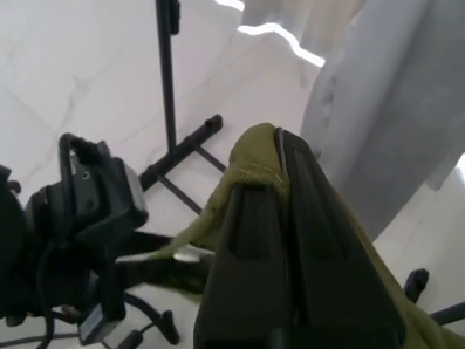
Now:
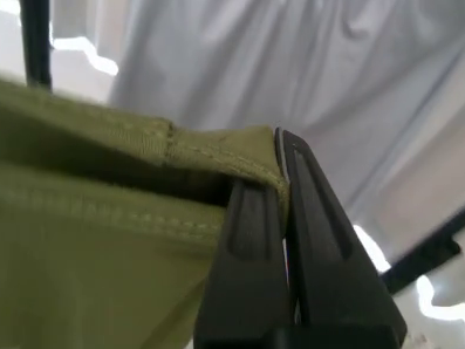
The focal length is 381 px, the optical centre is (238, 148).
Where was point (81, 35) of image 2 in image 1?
out of view
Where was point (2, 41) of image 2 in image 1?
out of view
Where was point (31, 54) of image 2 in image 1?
out of view
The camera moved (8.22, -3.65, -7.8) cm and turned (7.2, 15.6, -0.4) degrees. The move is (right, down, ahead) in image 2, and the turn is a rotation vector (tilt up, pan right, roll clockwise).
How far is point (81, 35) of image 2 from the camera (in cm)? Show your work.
Match in image 1: out of view, so can't triangulate
Depth ~ 154.5 cm
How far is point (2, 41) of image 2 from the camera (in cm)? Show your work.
Match in image 1: out of view, so can't triangulate
Depth ~ 145.3 cm
